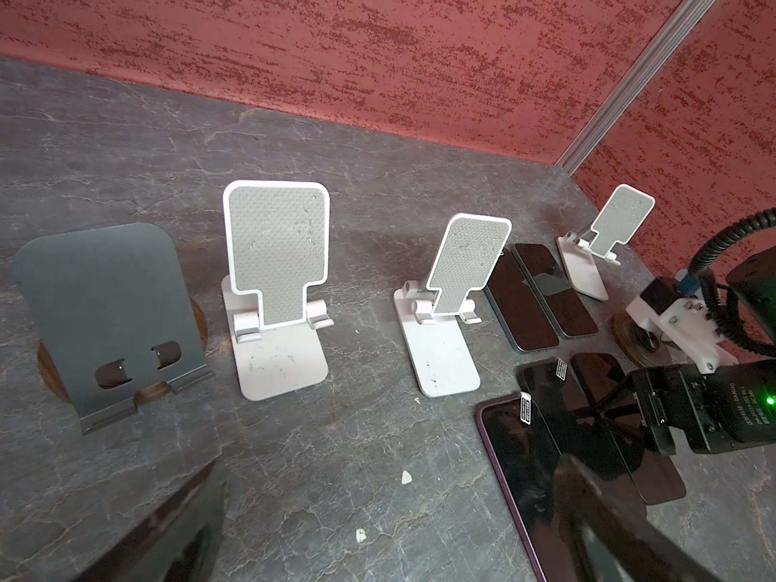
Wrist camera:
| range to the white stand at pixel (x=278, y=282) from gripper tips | 164 mm |
